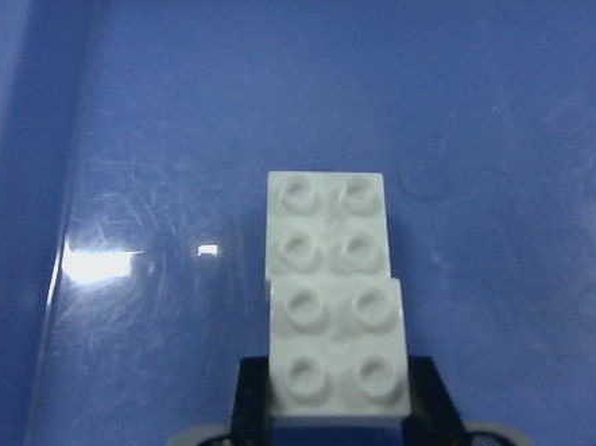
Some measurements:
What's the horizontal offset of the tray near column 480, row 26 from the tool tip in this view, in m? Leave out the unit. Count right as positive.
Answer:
0.057
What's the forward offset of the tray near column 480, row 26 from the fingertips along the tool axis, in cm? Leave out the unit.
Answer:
7.7
